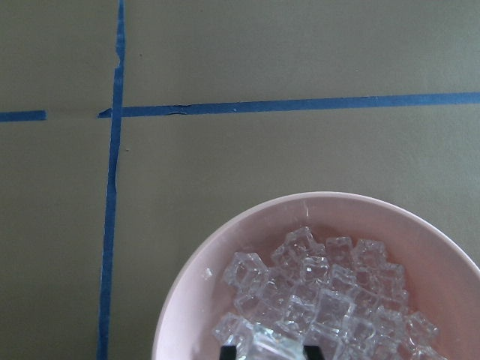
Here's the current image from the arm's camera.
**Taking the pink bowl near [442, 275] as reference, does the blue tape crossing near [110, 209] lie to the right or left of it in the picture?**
left

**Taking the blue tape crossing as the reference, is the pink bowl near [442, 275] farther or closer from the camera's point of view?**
closer

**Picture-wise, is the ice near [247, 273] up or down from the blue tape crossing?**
down

